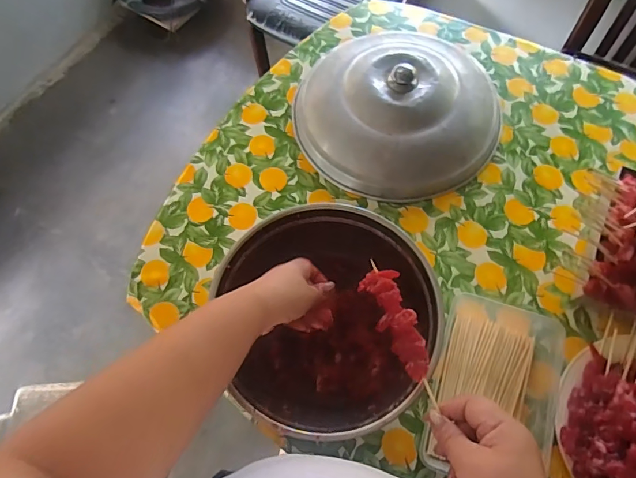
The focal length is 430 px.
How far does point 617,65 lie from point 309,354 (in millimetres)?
1228

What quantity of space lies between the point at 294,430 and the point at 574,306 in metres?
0.47

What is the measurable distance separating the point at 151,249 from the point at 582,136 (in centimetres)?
76.5

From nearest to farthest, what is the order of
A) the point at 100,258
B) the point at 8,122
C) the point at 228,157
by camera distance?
1. the point at 228,157
2. the point at 100,258
3. the point at 8,122

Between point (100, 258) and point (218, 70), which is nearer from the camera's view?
point (100, 258)

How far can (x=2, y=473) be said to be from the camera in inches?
11.62

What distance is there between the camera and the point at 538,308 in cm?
64.8

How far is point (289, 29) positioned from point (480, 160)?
2.704ft

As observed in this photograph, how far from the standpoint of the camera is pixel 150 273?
26.88 inches

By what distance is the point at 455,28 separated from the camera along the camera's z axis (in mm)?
864

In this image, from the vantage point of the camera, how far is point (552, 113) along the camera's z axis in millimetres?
778

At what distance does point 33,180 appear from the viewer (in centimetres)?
154.9

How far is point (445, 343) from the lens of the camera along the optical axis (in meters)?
0.61

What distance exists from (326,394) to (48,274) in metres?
1.25

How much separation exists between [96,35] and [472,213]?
1.84m

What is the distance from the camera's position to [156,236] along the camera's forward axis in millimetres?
708

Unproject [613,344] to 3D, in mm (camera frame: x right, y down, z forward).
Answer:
(404, 144, 590)

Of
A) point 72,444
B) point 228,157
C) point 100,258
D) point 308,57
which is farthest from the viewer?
point 100,258

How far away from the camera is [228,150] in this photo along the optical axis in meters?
0.77

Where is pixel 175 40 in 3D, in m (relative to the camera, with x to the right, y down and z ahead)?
(-0.584, -0.815, 1.765)

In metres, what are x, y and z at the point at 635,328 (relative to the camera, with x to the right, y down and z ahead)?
(0.438, 0.124, 0.595)

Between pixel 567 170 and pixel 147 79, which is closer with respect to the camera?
pixel 567 170

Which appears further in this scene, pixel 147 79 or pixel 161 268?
pixel 147 79
